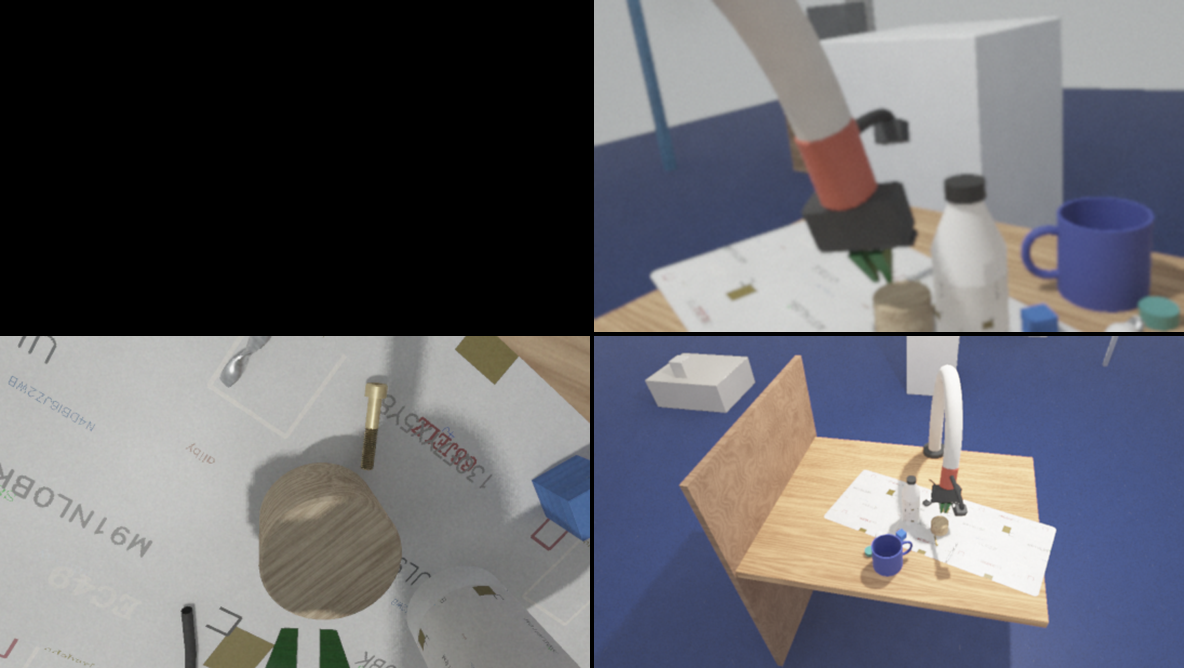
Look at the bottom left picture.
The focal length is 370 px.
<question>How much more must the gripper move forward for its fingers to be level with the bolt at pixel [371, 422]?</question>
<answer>about 6.6 cm</answer>
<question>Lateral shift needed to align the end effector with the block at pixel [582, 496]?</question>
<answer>right by 11.7 cm</answer>
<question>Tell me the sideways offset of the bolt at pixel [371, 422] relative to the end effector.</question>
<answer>right by 2.5 cm</answer>
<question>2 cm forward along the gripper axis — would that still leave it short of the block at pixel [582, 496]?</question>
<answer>yes</answer>
